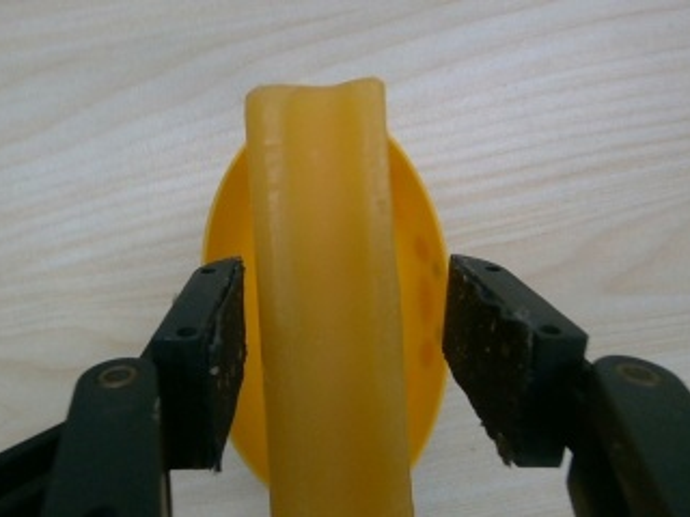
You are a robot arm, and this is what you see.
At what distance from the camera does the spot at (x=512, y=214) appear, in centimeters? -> 19.8 centimeters
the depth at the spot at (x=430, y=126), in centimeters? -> 19.3 centimeters
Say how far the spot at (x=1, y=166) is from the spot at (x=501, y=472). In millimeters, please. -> 241 millimeters
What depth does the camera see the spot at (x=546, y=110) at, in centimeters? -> 19.8 centimeters
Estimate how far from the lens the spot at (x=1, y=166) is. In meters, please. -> 0.175 meters
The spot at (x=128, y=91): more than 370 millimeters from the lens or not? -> no
